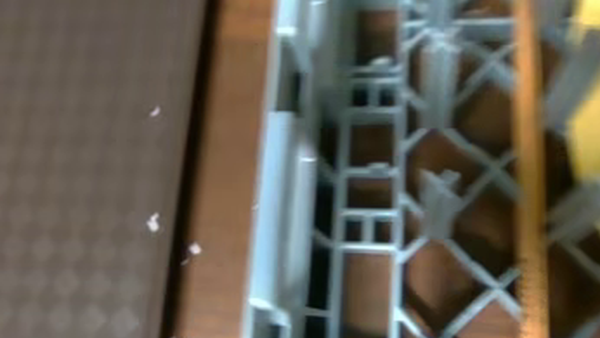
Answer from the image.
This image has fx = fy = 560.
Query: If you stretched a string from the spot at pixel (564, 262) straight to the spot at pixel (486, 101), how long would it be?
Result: 8.6 cm
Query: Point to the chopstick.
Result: (526, 175)
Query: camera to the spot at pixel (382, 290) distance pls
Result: 26.3 cm
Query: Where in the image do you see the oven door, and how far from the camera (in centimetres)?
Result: no oven door in view
